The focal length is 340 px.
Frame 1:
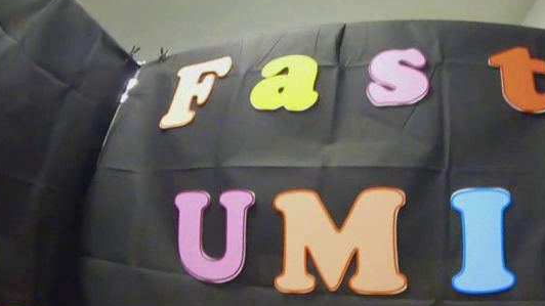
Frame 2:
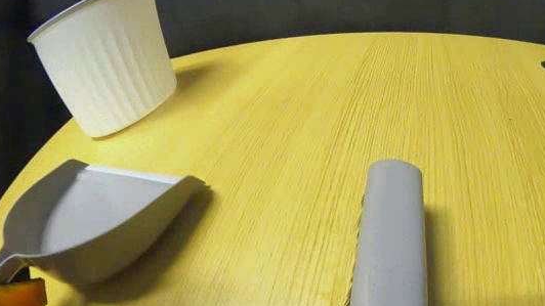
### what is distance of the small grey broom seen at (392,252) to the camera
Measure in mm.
116 millimetres

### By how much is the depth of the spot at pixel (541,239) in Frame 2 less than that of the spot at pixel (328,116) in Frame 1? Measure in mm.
858 millimetres

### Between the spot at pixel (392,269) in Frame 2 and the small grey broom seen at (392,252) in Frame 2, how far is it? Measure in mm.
9 millimetres

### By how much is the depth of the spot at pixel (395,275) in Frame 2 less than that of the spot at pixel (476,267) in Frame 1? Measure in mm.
545 millimetres

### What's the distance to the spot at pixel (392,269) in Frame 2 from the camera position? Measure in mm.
111 millimetres

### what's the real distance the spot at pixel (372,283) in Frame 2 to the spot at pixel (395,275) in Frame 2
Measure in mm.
10 millimetres

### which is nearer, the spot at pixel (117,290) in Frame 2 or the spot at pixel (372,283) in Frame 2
the spot at pixel (372,283) in Frame 2

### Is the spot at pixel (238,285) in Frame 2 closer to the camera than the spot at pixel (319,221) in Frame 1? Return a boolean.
true

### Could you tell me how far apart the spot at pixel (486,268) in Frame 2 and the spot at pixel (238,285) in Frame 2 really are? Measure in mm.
159 millimetres

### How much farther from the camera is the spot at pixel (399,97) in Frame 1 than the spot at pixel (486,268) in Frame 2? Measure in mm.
799 millimetres

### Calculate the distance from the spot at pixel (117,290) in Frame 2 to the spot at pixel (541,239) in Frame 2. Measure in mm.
324 millimetres

